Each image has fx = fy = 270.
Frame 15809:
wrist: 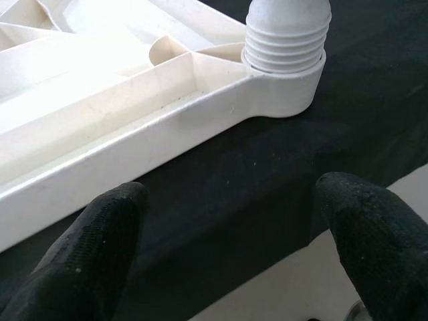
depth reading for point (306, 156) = 8.3 inches
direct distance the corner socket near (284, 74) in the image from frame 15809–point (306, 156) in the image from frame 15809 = 2.5 inches
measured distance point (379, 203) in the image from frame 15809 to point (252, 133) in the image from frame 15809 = 6.3 inches
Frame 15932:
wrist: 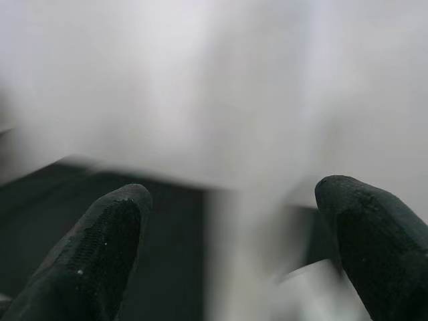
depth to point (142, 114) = 31.8 inches
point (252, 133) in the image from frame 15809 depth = 9.0 inches
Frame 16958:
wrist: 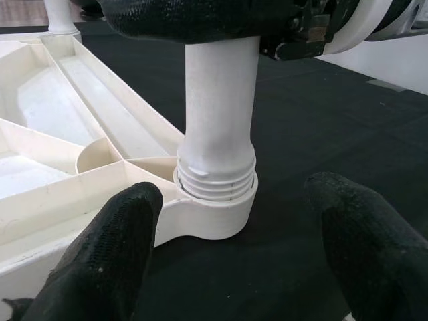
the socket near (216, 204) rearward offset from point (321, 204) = 3.8 inches
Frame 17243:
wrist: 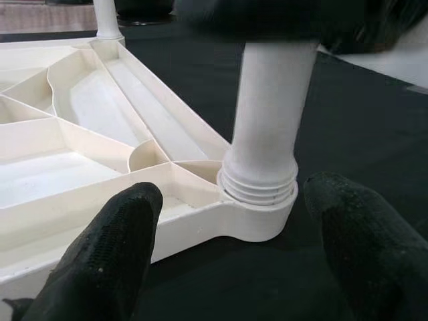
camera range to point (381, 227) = 2.6 inches
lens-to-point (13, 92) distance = 10.2 inches
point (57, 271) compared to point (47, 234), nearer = point (57, 271)
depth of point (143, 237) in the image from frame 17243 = 3.1 inches
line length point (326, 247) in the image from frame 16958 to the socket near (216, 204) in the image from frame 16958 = 4.1 inches
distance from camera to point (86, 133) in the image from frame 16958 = 11.7 inches
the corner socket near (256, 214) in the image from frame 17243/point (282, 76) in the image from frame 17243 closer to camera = point (282, 76) in the image from frame 17243
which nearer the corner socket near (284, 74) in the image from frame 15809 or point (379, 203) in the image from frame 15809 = point (379, 203) in the image from frame 15809
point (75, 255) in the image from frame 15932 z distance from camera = 2.4 inches
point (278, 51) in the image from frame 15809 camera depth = 7.4 inches
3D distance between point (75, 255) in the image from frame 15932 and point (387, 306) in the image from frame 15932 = 2.8 inches
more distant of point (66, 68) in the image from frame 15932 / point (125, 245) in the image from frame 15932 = point (66, 68) in the image from frame 15932
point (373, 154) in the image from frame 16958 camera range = 13.8 inches
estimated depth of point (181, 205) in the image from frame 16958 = 7.3 inches
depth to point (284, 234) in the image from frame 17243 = 7.1 inches
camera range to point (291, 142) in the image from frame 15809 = 8.6 inches
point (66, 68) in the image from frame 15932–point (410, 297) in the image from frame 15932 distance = 37.5 inches
